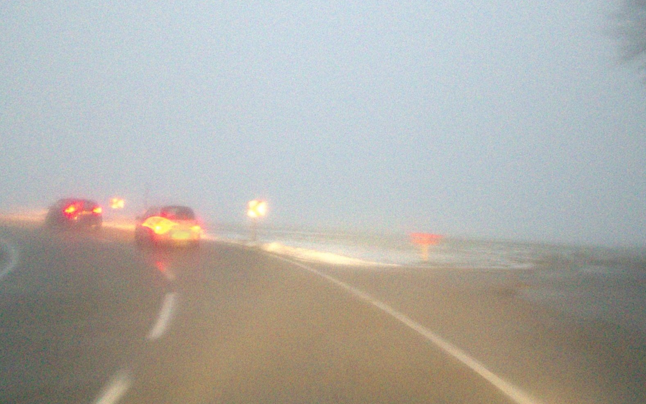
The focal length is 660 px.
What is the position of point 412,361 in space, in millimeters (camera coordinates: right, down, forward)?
(922, 1567, 6799)

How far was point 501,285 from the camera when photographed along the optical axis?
1296 centimetres

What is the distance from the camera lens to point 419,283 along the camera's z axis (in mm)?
13417

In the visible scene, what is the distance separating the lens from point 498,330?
333 inches

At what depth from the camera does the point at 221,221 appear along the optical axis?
24878 mm

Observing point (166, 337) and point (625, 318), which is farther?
point (625, 318)

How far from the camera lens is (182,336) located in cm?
822

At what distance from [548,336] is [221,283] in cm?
726

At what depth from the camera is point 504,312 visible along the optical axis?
975 centimetres

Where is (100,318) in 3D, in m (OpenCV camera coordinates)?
(-3.20, 1.60, 9.65)

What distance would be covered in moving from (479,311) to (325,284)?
408 centimetres

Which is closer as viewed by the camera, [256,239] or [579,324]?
[579,324]

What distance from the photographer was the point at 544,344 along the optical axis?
25.0ft

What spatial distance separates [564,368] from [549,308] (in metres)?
3.87

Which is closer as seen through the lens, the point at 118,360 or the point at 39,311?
the point at 118,360

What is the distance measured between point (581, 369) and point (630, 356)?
1023mm

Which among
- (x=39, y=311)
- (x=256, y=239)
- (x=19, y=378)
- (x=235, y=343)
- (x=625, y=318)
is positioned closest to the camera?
(x=19, y=378)

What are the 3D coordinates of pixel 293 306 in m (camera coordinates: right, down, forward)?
(-0.46, 1.57, 10.45)

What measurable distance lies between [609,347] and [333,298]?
5.01m

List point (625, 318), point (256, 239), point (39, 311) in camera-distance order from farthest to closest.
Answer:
point (256, 239) > point (39, 311) > point (625, 318)

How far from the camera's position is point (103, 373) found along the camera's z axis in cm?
658

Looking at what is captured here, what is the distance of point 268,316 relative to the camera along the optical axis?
9.71 m

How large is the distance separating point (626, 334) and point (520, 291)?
4.07 m
